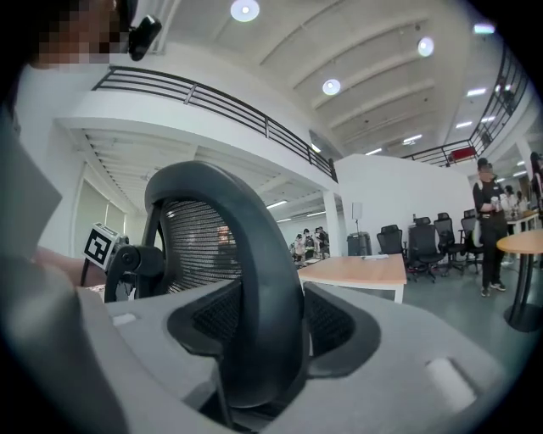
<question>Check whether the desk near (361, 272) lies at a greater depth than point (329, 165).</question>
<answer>nope</answer>
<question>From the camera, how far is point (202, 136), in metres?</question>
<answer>~1.238 metres</answer>
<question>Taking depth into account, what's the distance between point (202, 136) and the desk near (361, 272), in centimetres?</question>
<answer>~217.1 centimetres</answer>
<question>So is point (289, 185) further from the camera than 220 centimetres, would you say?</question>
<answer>yep</answer>
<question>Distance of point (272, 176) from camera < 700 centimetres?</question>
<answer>yep</answer>
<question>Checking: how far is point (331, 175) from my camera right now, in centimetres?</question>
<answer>~414.3 centimetres</answer>
